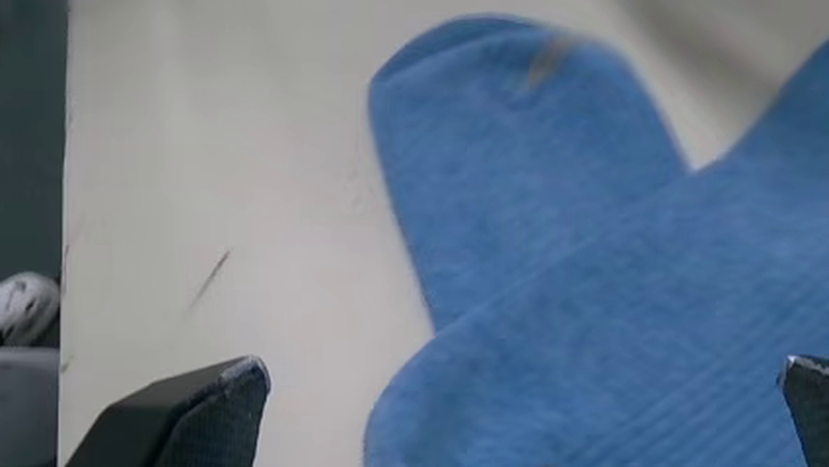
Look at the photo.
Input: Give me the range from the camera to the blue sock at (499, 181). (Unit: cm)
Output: 20.2
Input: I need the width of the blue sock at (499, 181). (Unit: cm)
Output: 7.8
